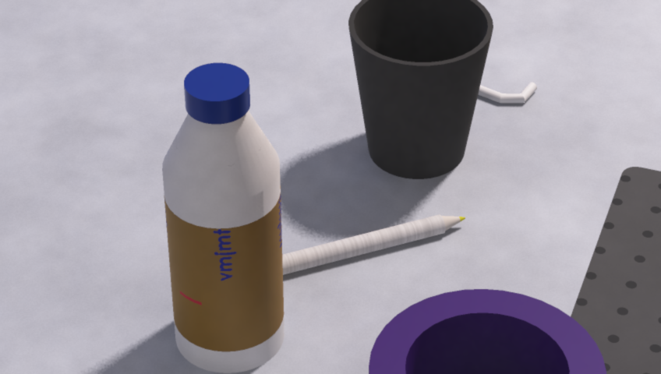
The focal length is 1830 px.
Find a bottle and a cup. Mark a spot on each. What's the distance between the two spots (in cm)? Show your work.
Bottle: at (224, 227), depth ≈ 85.4 cm
Cup: at (418, 95), depth ≈ 98.5 cm
Gap in the image plane ≈ 11.9 cm
Depth gap = 98.5 - 85.4 = 13.1 cm
Straight-line distance = √(gap in the image plane² + depth gap²) = √(11.9² + 13.1²) = 17.7 cm
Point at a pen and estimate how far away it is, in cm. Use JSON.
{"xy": [367, 242], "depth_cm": 97.8}
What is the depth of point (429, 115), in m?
0.997
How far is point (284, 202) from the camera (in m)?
1.018
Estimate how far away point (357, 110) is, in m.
1.084
